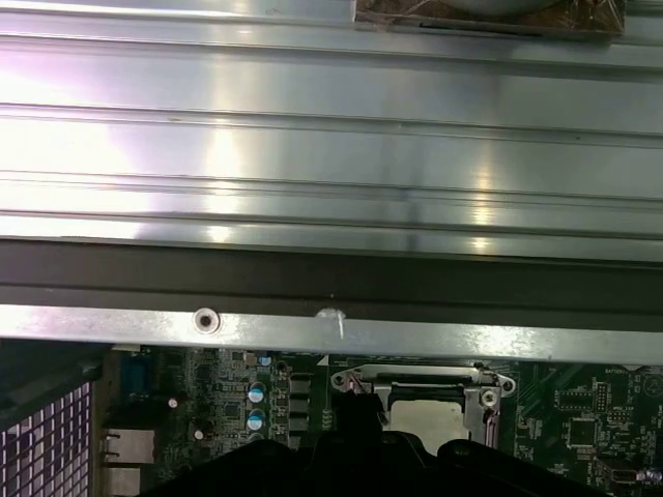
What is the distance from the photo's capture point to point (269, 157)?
0.255 m

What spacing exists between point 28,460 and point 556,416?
257 millimetres

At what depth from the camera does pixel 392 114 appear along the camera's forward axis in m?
0.253

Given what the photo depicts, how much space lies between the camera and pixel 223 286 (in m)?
0.076

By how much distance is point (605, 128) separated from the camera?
25.7cm

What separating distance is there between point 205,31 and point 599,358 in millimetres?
261

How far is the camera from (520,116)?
25.5 centimetres

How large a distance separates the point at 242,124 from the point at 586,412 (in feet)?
0.869

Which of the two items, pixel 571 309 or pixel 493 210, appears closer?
pixel 571 309

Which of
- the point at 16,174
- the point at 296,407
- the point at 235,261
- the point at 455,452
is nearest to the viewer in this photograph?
the point at 235,261

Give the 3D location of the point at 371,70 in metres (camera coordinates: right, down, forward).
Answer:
(0.025, -0.112, 0.250)

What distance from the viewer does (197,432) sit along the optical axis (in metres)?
0.220

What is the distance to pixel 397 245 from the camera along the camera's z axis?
0.262 metres

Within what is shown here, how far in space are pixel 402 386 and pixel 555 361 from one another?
15.6 cm

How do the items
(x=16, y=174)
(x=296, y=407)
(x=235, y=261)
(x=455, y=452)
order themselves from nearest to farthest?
(x=235, y=261), (x=455, y=452), (x=296, y=407), (x=16, y=174)

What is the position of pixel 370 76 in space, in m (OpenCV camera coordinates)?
(0.024, -0.109, 0.251)

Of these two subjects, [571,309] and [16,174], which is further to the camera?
[16,174]

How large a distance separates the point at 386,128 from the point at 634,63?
161 millimetres

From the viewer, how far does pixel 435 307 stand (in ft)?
0.253

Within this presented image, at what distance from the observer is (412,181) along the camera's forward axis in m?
0.259

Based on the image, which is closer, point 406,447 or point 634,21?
point 406,447

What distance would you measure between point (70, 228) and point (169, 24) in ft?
0.453

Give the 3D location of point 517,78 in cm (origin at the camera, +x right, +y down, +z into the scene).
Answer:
(11.6, -10.9, 25.3)
